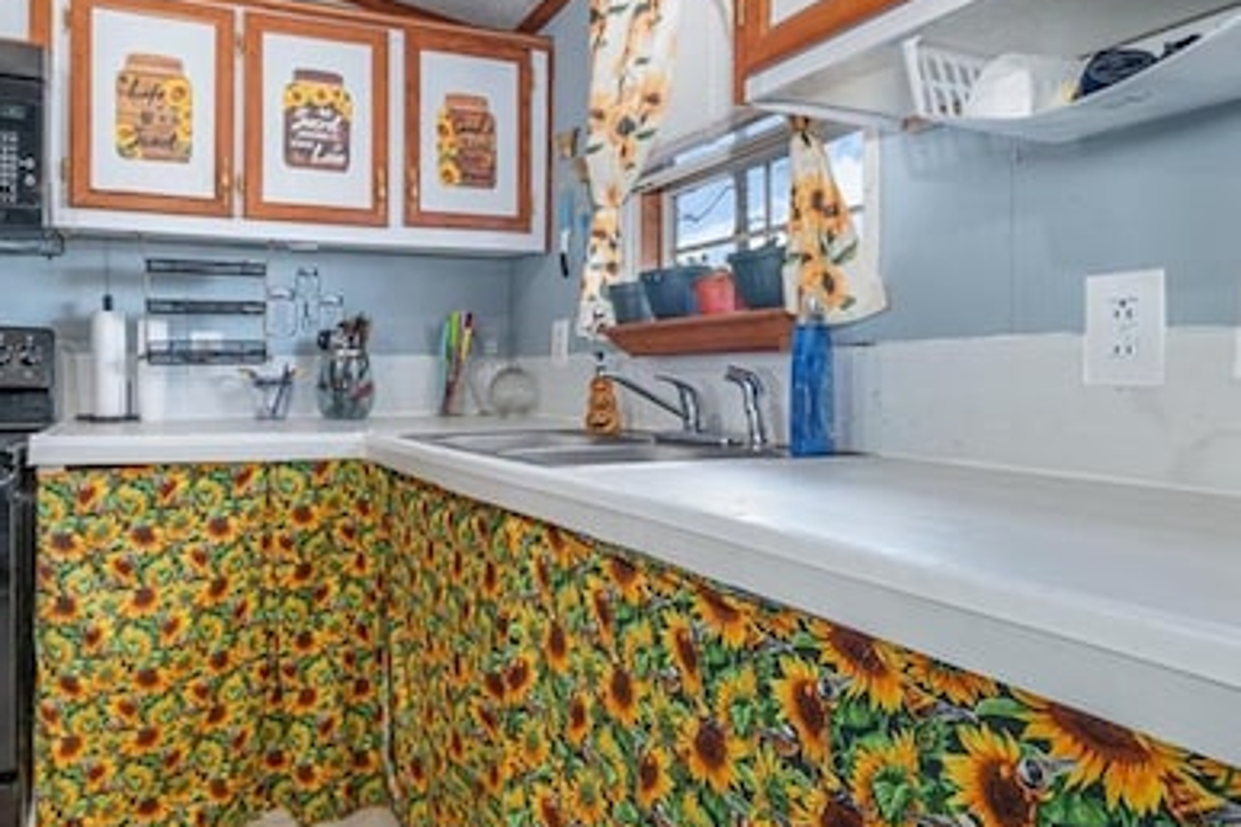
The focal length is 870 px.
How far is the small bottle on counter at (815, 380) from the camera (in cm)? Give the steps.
Opposite edges: (810, 319), (812, 456)
Actual span ≈ 22.1 cm
Span in pixels = √((812 - 810)² + (456 - 319)²) = 137 px
Depth = focal length × actual span / span in pixels = 870 × 22.1 / 137 = 140.3 cm
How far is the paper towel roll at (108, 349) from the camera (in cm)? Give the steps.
Opposite edges: (111, 294), (110, 420)
Actual span ≈ 34.0 cm
Span in pixels = √((111 - 110)² + (420 - 294)²) = 126 px
Depth = focal length × actual span / span in pixels = 870 × 34.0 / 126 = 234.8 cm
